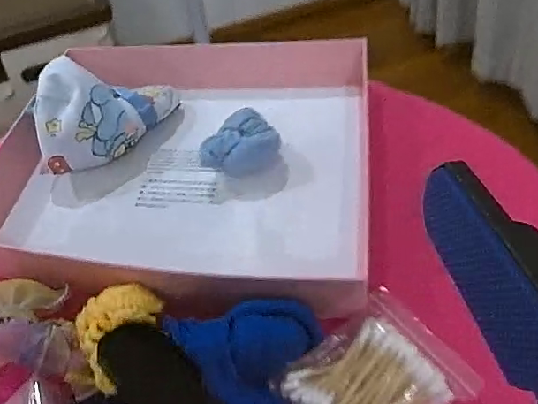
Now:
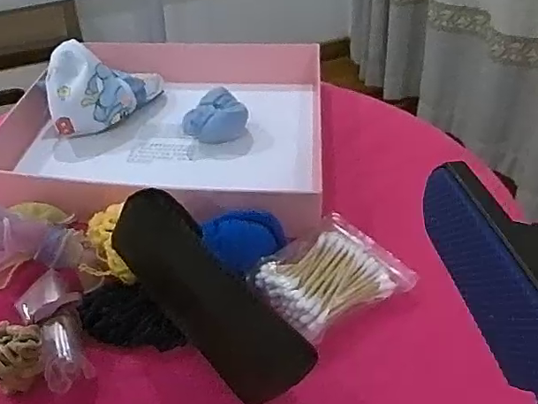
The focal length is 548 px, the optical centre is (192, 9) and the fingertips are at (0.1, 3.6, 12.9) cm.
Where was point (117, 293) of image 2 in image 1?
out of view
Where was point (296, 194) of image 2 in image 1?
[332, 281]
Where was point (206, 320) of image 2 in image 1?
out of view
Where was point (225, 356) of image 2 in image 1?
out of view
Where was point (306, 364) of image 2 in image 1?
out of view
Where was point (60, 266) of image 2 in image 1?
[45, 373]
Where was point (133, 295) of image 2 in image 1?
out of view
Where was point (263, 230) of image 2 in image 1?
[292, 324]
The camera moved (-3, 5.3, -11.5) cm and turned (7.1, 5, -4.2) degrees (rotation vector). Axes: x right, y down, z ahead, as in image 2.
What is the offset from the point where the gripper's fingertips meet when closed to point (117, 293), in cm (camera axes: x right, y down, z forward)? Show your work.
Match in image 1: out of view, so can't triangulate
Depth ~ 31.9 cm
Right of the camera ~ -4.9 cm
Down from the camera ~ 18.5 cm
From the fingertips = (right, down, depth) - fingertips = (-4.9, 18.5, 31.9) - (0.1, 3.6, 12.9) = (-5.0, 14.9, 19.0) cm
Between the fingers? no
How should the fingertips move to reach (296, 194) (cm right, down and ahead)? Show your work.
Match in image 1: (332, 281)
Lens distortion: too large to triangulate
Depth ~ 36.1 cm
Right of the camera ~ 7.2 cm
Down from the camera ~ 12.9 cm
From the fingertips = (right, down, depth) - fingertips = (7.2, 12.9, 36.1) - (0.1, 3.6, 12.9) = (7.1, 9.3, 23.2) cm
Between the fingers? no
